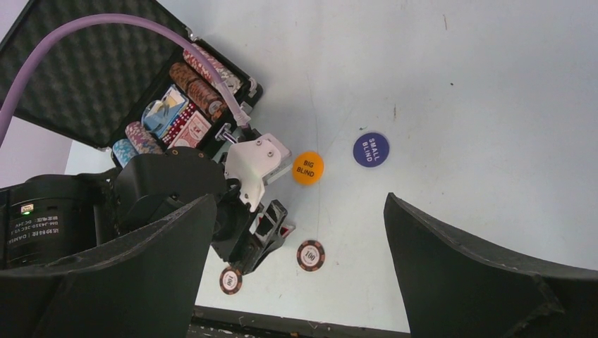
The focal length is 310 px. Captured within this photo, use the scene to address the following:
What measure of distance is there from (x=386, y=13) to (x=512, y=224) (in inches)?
13.16

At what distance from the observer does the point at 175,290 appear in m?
0.102

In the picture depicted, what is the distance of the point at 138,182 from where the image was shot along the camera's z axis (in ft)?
0.681

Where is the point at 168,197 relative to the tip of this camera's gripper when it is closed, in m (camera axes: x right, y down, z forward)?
(-0.094, 0.003, 0.067)

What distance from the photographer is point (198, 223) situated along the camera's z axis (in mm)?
124

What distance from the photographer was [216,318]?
0.446 metres

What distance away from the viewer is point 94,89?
548 millimetres

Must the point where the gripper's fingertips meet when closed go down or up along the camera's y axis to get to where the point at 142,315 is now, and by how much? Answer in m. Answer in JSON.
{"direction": "down", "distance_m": 0.022}

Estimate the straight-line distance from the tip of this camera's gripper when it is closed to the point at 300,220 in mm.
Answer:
281

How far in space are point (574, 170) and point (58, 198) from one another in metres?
0.463

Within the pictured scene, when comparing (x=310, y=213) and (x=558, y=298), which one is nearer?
(x=558, y=298)

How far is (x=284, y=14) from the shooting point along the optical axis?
54.0cm

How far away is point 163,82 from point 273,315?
18.32 inches

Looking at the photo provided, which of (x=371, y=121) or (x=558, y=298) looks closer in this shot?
(x=558, y=298)

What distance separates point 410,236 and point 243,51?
0.531 m

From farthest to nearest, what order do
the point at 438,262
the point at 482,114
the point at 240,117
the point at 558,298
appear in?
1. the point at 482,114
2. the point at 240,117
3. the point at 438,262
4. the point at 558,298

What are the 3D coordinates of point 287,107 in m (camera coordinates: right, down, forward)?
(-0.022, -0.098, 0.484)

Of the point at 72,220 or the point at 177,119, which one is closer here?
the point at 72,220

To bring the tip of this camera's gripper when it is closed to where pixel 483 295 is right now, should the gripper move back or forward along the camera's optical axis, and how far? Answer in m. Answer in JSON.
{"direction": "back", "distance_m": 0.079}

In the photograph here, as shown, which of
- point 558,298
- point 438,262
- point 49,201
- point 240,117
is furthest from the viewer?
point 240,117

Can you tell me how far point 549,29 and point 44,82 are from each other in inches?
28.93

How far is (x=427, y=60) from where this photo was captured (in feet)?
1.324

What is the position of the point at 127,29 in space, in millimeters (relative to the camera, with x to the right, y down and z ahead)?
(-305, -245, 526)

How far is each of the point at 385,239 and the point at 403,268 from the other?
0.257 m

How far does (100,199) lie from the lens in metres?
0.242

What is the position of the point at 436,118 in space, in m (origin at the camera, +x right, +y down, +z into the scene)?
(0.169, -0.063, 0.378)

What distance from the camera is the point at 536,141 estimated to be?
32.6 centimetres
